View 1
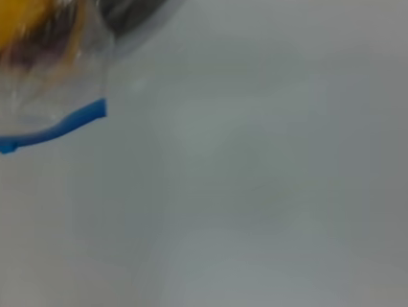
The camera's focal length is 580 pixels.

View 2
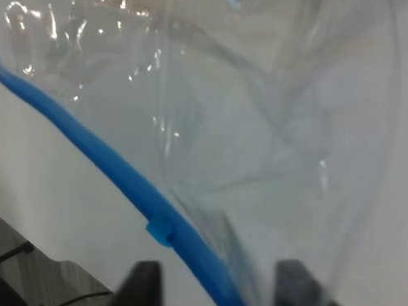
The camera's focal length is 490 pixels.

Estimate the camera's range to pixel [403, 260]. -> 0.215 meters.
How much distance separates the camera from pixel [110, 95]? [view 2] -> 0.331 meters.
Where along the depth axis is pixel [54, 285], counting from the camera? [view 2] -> 1.969 meters.
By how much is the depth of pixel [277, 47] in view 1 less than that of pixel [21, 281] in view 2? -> 1.848 meters.
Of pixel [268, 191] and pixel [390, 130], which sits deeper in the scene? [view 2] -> Pixel [268, 191].
